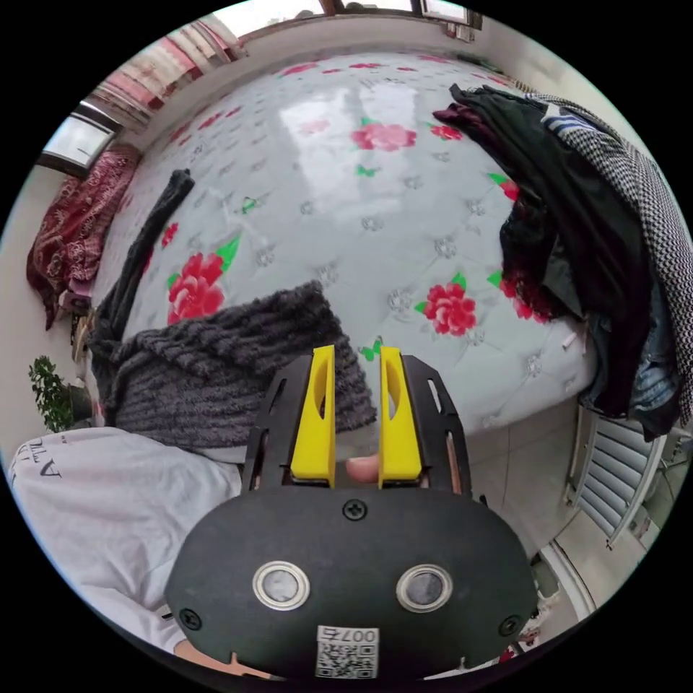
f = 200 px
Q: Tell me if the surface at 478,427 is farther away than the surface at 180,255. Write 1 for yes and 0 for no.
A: 0
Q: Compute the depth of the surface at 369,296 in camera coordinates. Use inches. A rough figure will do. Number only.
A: 10
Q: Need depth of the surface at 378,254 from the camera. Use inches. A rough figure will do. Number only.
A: 10
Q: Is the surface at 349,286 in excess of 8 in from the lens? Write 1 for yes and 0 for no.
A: 1
